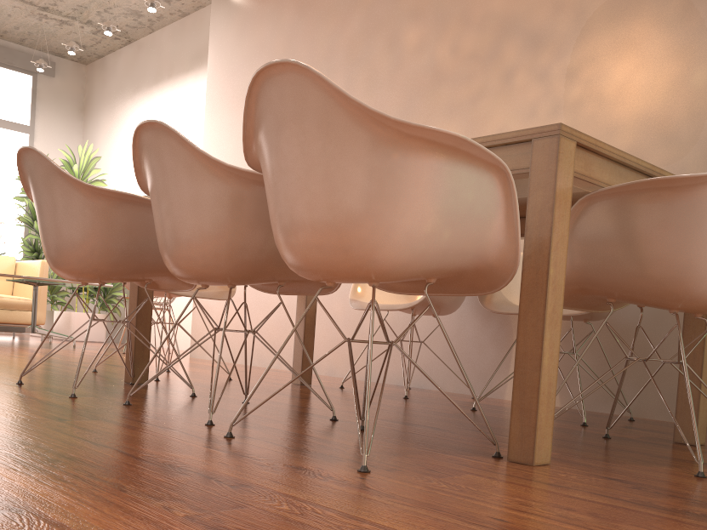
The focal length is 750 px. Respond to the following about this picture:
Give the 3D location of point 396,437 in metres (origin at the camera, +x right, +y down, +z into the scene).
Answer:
(0.12, 0.49, 2.09)

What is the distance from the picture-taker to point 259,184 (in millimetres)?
2185

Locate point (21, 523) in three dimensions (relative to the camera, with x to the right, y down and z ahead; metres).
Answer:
(-0.44, 0.34, 0.96)

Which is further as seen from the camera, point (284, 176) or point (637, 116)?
point (637, 116)

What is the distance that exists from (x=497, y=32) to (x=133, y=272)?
246 centimetres

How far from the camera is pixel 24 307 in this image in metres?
7.19

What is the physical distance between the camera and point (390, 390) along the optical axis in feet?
13.0

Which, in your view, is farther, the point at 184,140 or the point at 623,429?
the point at 623,429

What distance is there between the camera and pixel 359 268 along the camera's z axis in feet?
5.58

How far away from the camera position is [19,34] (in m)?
8.81

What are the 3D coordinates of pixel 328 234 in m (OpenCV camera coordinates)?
(-0.06, -0.07, 1.69)

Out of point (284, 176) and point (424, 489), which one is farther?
point (284, 176)

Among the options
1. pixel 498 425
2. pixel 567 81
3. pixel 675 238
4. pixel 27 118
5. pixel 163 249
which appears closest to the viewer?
pixel 675 238

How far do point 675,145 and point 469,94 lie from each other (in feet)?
4.06

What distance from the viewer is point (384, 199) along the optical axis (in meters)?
1.64

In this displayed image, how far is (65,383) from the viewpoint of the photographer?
3023 millimetres

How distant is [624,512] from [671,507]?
0.14 meters

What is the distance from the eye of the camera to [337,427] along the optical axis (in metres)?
2.22

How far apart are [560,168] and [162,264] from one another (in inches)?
61.5

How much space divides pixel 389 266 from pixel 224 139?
4530mm

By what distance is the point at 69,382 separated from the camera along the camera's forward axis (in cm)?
307

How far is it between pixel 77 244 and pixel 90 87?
24.9ft

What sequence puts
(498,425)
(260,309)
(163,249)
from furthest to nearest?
1. (260,309)
2. (498,425)
3. (163,249)
